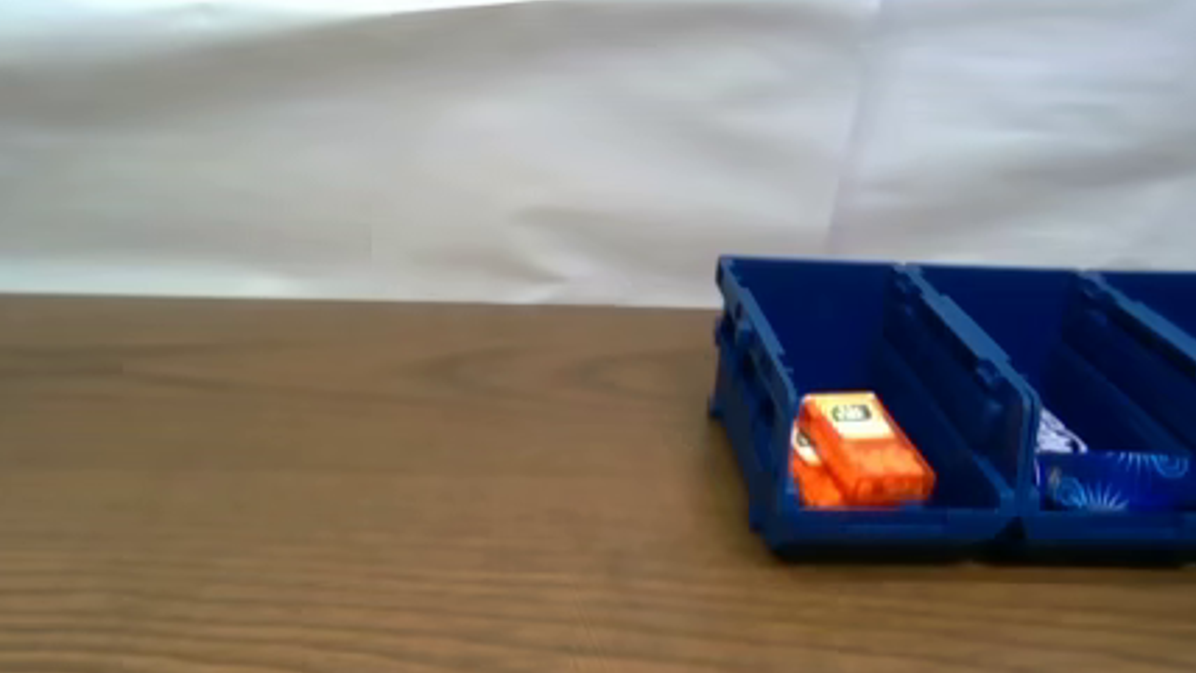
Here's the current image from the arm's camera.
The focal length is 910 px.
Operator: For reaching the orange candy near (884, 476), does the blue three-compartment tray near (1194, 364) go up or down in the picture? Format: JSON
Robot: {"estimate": "down"}
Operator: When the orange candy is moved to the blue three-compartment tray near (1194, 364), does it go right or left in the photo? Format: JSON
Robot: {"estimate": "right"}
